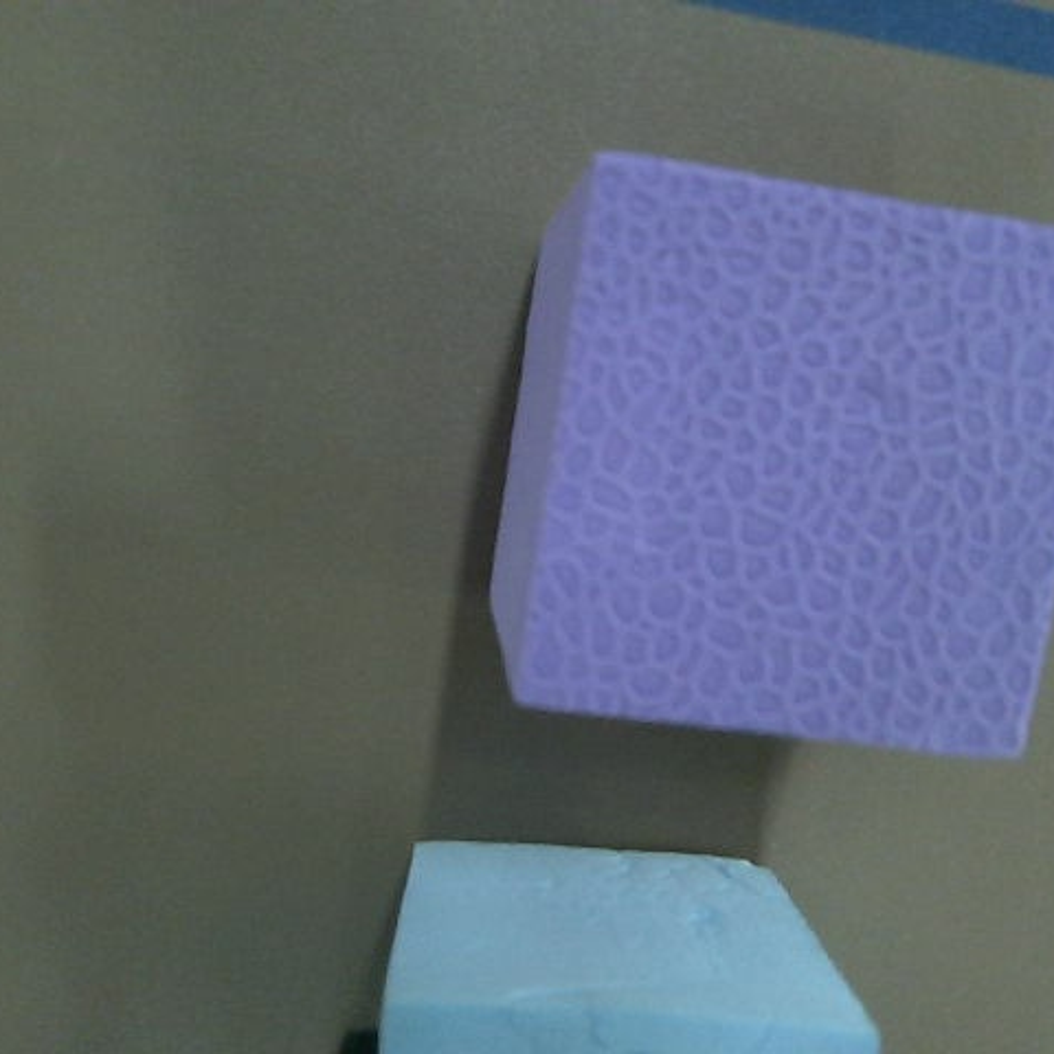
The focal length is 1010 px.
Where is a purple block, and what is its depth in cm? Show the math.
Position in the image: (806, 411)
Endpoints: (751, 729), (844, 192)
Apparent span = sqrt((844 - 751)^2 + (729 - 192)^2) = 545 px
Real span: about 5.9 cm
Depth = focal length * real span / apparent span = 1010 * 5.9 / 545 = 10.9 cm
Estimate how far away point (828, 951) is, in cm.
18.7
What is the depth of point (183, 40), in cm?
15.6
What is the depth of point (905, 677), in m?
0.12
